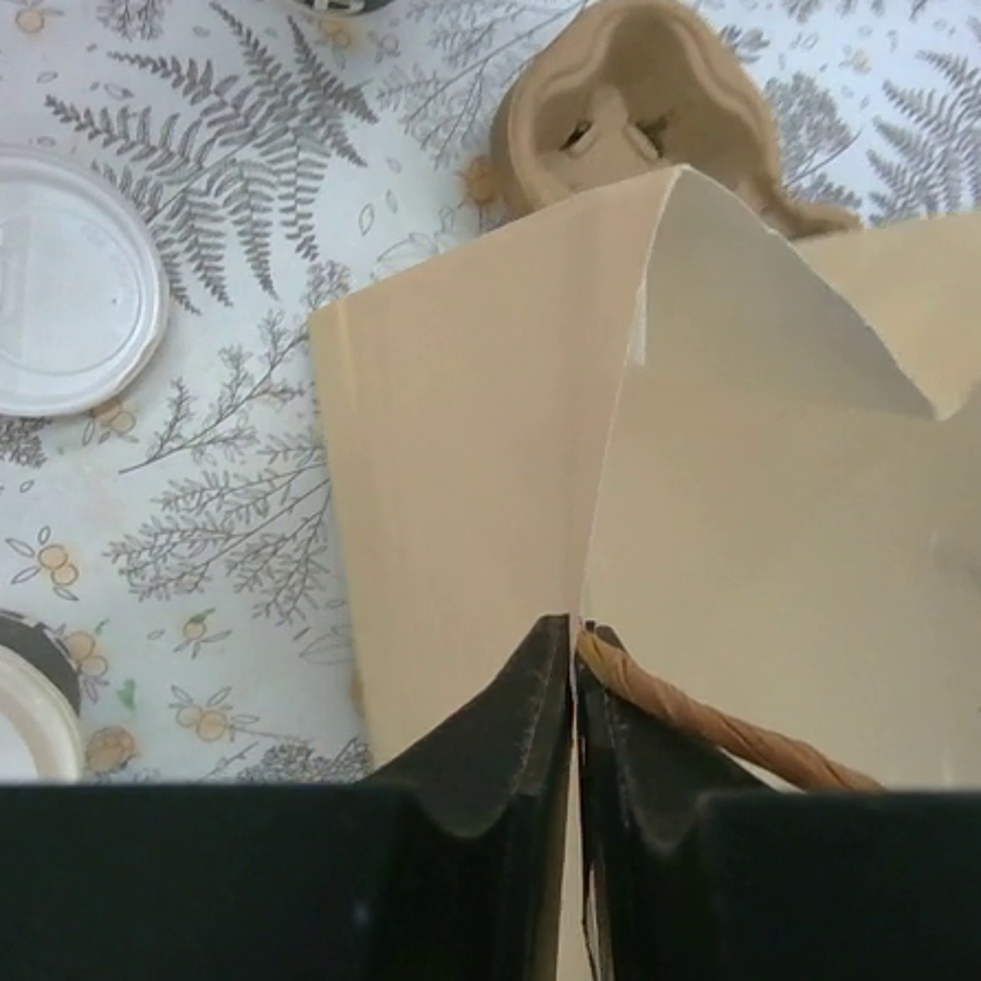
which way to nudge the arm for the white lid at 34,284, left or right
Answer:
left
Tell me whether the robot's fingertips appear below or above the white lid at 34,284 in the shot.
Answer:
below
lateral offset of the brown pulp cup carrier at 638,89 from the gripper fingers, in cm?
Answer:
2.2 right
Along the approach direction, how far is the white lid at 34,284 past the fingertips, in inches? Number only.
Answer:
7.2
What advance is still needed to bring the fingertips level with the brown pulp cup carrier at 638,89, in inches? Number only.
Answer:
11.5
